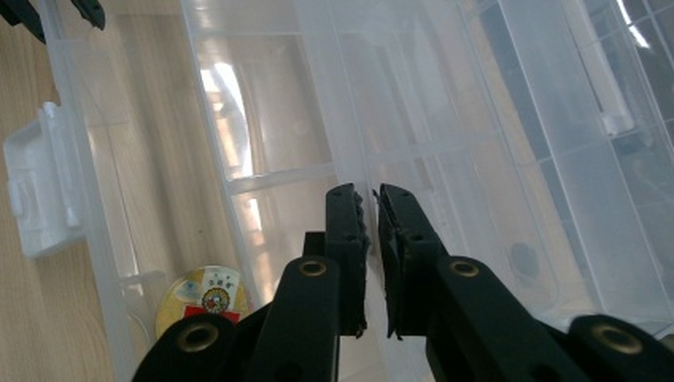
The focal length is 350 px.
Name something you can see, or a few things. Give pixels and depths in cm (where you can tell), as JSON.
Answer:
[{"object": "clear tray", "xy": [445, 144]}, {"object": "small round tin", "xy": [202, 300], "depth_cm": 23.3}]

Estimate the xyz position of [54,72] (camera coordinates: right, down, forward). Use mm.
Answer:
(-141, -59, 171)

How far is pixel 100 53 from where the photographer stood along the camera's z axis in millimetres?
269

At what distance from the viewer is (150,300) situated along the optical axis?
244 millimetres

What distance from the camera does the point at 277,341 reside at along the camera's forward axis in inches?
2.02

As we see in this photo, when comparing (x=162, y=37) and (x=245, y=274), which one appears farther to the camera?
(x=162, y=37)

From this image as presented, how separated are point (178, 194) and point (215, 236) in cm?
4.3

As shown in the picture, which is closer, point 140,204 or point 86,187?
point 86,187

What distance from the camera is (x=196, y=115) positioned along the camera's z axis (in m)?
0.287

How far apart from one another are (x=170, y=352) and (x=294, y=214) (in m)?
0.209

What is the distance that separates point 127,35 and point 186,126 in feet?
0.290

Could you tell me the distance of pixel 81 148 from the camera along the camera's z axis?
0.555 feet

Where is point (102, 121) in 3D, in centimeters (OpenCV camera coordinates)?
(-17.6, -5.2, 25.9)

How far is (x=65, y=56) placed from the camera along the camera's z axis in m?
0.174

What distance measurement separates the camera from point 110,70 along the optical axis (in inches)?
10.58

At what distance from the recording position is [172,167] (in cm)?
27.0

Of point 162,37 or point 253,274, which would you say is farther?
point 162,37

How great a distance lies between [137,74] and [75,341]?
199mm
